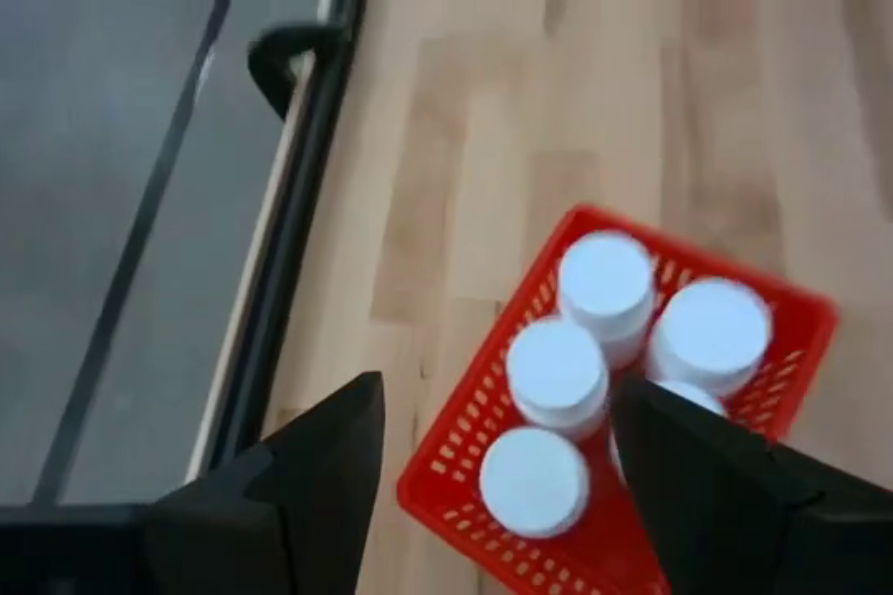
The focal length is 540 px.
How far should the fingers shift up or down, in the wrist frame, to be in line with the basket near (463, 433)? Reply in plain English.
Relative to where the jaws point in the wrist view, the basket near (463, 433) is 7.4 centimetres down.
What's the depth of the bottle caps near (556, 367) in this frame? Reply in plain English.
From where the picture was taken, the bottle caps near (556, 367) are about 20.0 centimetres away.
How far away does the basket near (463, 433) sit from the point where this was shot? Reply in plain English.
Seen from the camera, the basket near (463, 433) lies at a depth of 22.7 centimetres.
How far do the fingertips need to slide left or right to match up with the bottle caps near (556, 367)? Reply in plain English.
Laterally, the bottle caps near (556, 367) lie away from the gripper tips by 2.9 centimetres to the right.
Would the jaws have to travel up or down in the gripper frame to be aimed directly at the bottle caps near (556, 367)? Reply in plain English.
In the tool frame, the vertical direction toward the bottle caps near (556, 367) is down.
